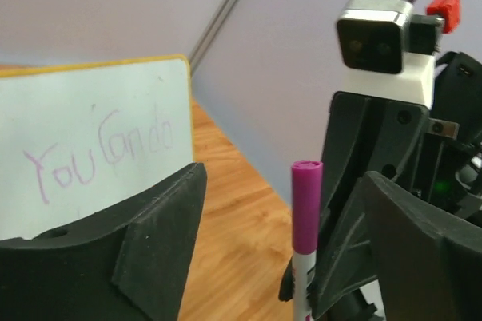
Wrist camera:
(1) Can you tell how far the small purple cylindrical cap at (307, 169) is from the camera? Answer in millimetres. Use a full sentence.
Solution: From where the picture was taken, the small purple cylindrical cap at (307, 169) is about 133 millimetres away.
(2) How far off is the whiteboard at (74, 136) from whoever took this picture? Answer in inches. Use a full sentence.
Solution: In this image, the depth of the whiteboard at (74, 136) is roughly 15.0 inches.
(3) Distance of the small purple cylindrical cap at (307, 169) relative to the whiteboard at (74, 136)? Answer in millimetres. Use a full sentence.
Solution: The vector from the whiteboard at (74, 136) to the small purple cylindrical cap at (307, 169) has a length of 347 millimetres.
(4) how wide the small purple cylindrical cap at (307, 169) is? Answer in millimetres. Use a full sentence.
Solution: Width-wise, the small purple cylindrical cap at (307, 169) comes in at 11 millimetres.
